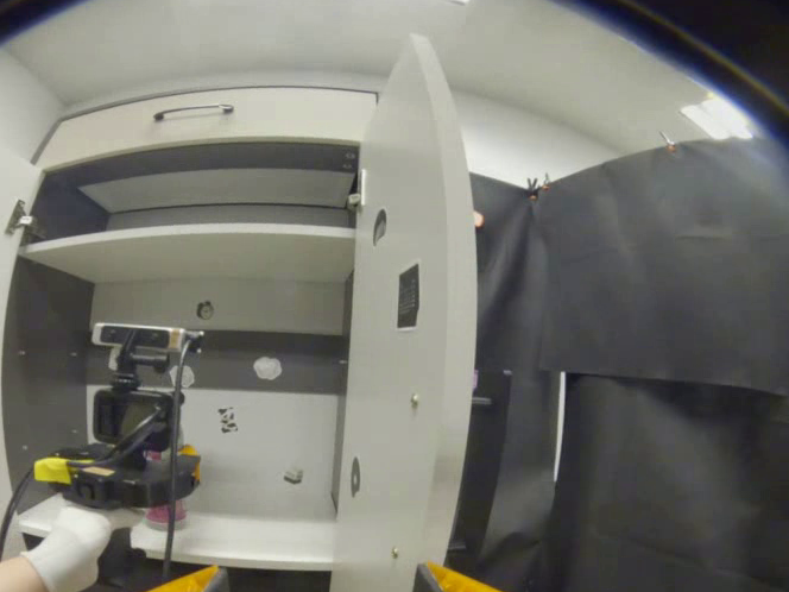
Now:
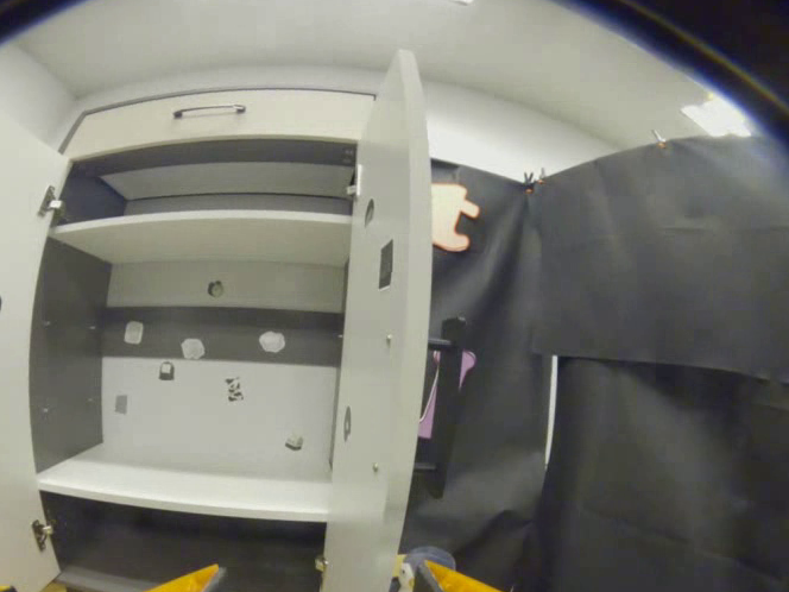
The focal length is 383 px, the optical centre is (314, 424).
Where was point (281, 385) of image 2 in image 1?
[277, 415]
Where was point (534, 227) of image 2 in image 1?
[540, 237]
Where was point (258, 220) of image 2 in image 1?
[249, 234]
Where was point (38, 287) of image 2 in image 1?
[8, 313]
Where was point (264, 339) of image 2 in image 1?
[258, 365]
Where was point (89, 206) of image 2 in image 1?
[67, 221]
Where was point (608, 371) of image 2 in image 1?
[621, 388]
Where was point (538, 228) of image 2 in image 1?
[545, 238]
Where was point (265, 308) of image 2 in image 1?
[259, 331]
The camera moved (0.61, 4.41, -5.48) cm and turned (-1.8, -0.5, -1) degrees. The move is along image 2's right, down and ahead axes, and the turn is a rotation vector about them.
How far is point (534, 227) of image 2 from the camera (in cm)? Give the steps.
Match in image 1: (540, 237)
Lens distortion: too large to triangulate
Depth by eye ≈ 91.9 cm
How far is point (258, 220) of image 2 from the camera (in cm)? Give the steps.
Match in image 1: (249, 234)
Lens distortion: too large to triangulate
Depth by eye ≈ 45.5 cm
